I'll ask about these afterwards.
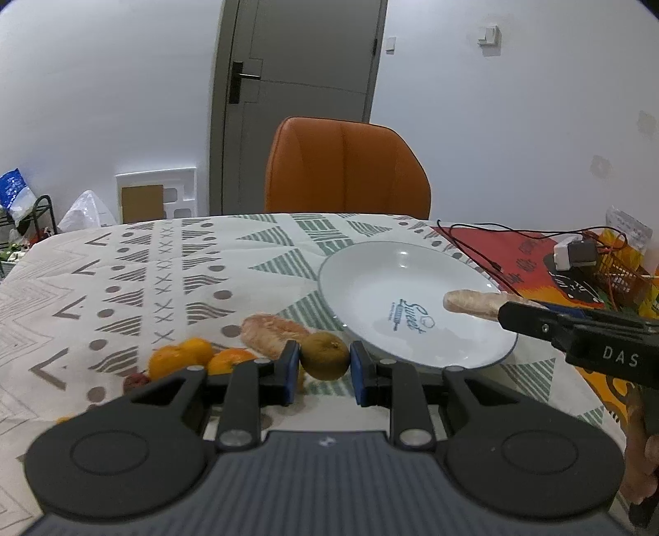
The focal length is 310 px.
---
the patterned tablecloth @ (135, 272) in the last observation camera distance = 308 mm.
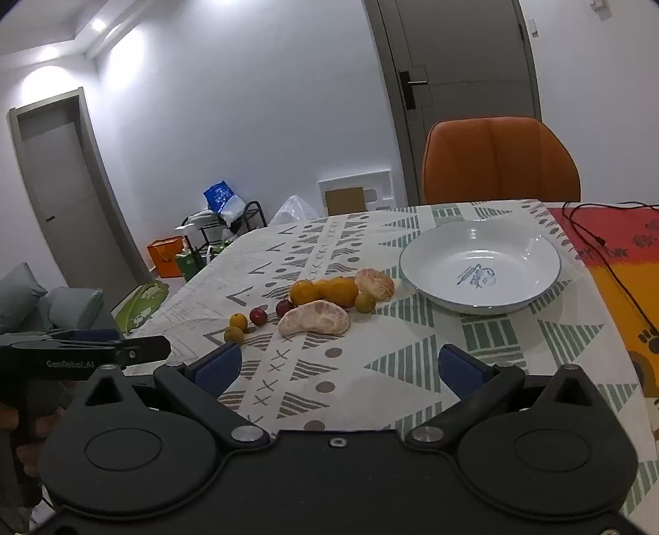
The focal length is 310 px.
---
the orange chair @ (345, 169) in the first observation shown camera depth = 776 mm.
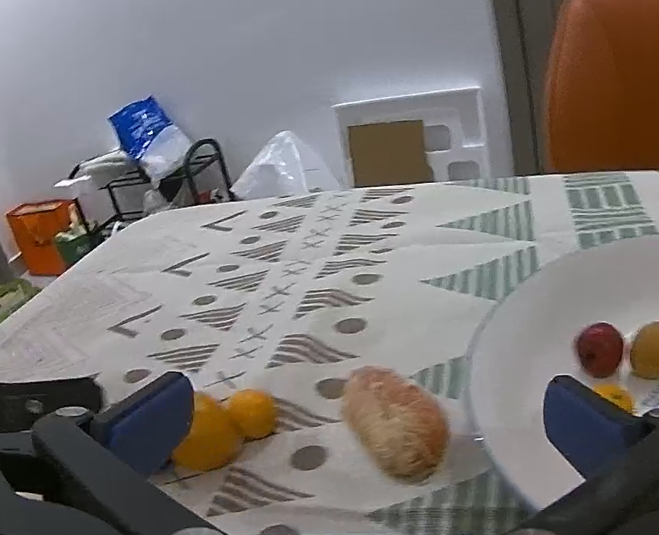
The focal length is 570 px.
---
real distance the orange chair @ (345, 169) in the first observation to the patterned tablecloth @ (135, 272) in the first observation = 608 mm.
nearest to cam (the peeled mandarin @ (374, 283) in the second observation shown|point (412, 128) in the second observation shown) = The peeled mandarin @ (374, 283) in the second observation shown.
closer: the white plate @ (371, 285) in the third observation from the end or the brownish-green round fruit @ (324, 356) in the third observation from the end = The brownish-green round fruit.
